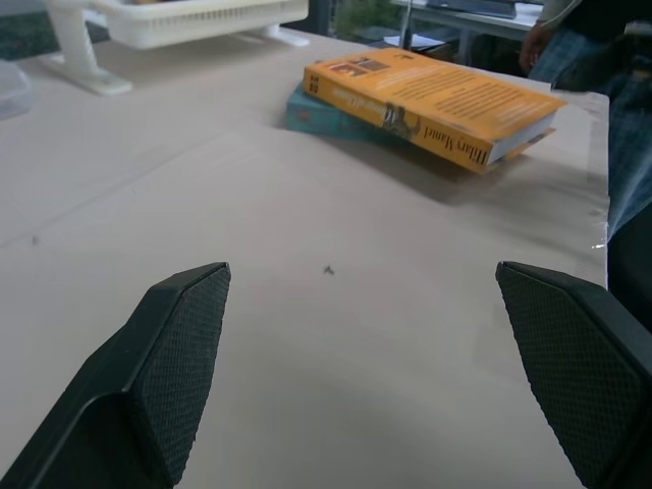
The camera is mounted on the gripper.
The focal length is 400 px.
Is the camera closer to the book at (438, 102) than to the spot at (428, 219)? no
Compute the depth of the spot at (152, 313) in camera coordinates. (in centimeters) approx. 7 centimeters
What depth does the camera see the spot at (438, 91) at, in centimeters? approx. 41 centimeters
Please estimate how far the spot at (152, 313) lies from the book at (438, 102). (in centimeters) approx. 38 centimeters
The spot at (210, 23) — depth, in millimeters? approx. 545 millimeters
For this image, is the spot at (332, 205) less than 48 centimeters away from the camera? yes
